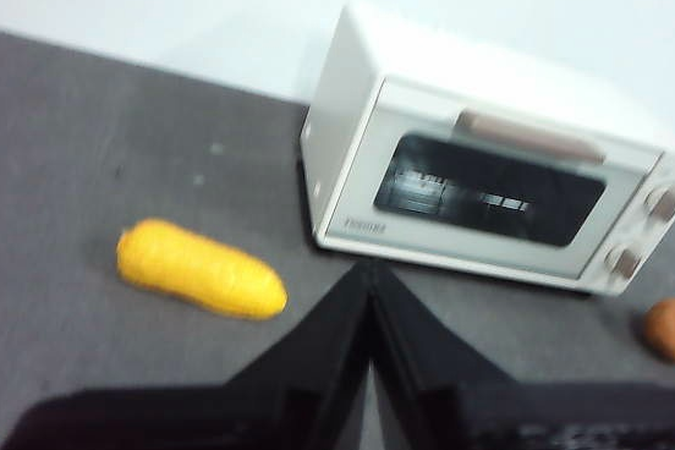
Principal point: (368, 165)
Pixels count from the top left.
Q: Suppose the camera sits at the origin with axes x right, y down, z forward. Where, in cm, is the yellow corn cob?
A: (-15.4, 6.9, 42.3)
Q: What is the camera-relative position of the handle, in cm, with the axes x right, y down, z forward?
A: (10.4, -3.1, 45.9)
